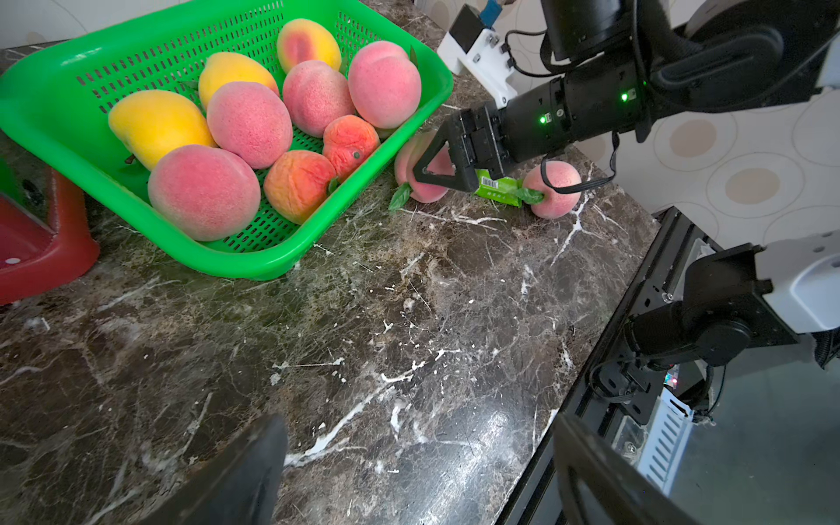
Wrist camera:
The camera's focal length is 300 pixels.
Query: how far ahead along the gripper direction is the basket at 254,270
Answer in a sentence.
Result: Only counting the approach direction, the basket at 254,270 is forward of the fingertip plane by 4.7in.
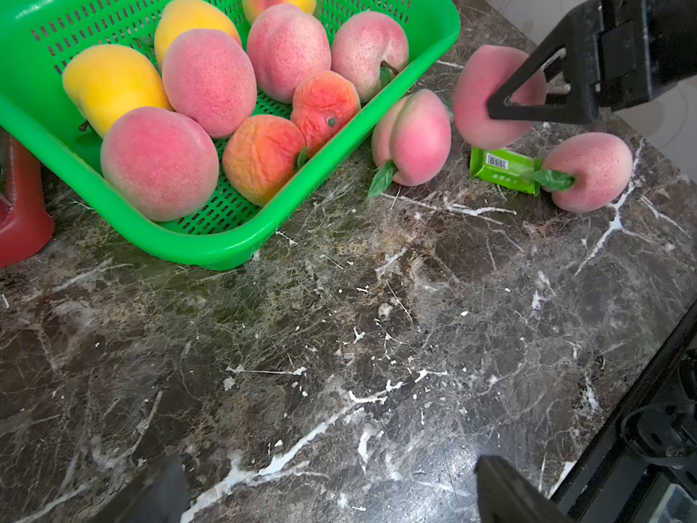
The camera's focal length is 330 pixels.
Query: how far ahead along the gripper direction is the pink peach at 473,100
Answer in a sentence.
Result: Only counting the approach direction, the pink peach at 473,100 is forward of the fingertip plane by 10.2in.
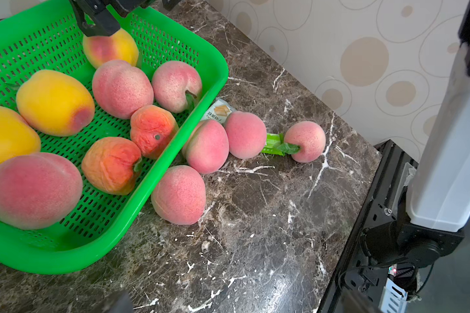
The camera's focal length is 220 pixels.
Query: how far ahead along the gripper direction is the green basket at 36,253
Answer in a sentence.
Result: Only counting the approach direction, the green basket at 36,253 is forward of the fingertip plane by 3.1in.
